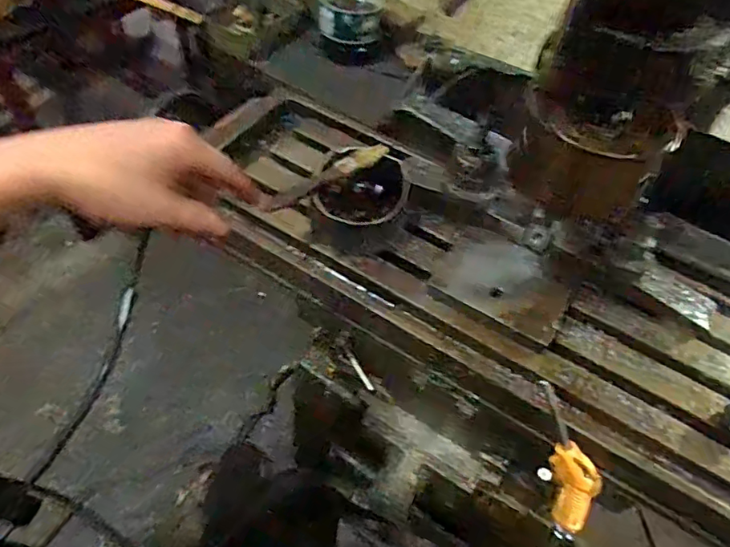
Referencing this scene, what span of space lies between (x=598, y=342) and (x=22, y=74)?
1.079m

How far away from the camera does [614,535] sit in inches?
47.14

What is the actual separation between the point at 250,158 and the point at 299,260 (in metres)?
0.199

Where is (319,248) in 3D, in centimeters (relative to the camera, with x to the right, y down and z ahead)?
(-4.9, -2.8, 57.8)

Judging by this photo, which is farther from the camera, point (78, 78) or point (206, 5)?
point (206, 5)

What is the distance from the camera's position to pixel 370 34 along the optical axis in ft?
4.969

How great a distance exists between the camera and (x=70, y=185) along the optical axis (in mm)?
284

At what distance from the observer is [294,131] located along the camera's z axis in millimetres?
741

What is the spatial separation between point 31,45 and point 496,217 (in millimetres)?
934

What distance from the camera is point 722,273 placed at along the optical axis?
565 millimetres

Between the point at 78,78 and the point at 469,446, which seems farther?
the point at 78,78

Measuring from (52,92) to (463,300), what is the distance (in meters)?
1.012

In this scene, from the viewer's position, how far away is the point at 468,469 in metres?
0.616

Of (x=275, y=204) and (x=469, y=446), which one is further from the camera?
(x=469, y=446)

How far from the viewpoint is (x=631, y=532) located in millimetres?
1182

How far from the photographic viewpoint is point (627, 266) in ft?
1.760

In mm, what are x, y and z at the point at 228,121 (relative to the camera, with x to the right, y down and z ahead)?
(-181, -202, 702)

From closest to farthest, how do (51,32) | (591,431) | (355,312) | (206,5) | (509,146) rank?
(591,431) < (509,146) < (355,312) < (51,32) < (206,5)

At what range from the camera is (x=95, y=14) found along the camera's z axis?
1091 mm

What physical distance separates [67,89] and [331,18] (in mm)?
729

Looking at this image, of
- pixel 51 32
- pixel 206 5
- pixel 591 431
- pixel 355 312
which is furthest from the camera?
pixel 206 5

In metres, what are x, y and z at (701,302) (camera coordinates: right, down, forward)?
(0.332, 0.029, 0.522)

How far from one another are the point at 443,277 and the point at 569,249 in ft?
0.463
